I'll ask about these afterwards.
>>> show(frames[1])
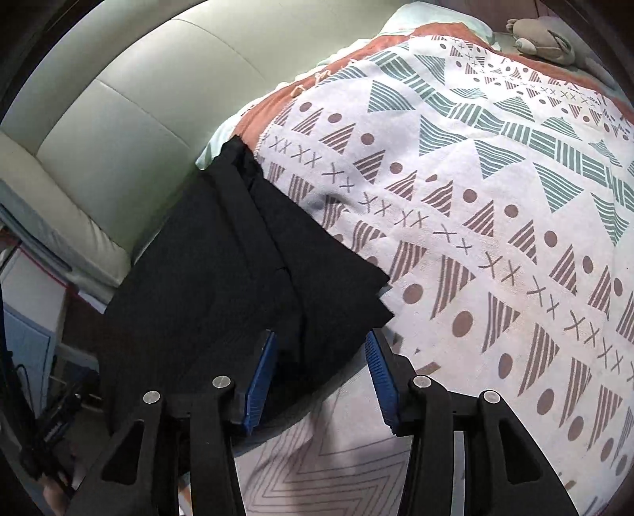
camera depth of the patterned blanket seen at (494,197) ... 176 millimeters
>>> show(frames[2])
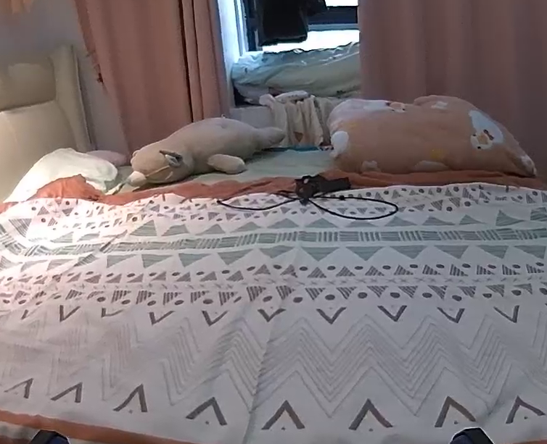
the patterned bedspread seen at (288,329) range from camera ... 544 millimeters
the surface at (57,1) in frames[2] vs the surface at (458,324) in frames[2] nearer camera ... the surface at (458,324) in frames[2]
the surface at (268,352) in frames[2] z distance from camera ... 499 millimeters
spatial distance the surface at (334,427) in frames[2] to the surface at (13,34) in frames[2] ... 2131 millimeters
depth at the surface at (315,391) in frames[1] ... 153 millimeters
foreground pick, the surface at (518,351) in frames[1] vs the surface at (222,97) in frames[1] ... the surface at (518,351) in frames[1]
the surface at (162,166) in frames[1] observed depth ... 364 millimeters
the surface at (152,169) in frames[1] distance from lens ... 354 millimeters
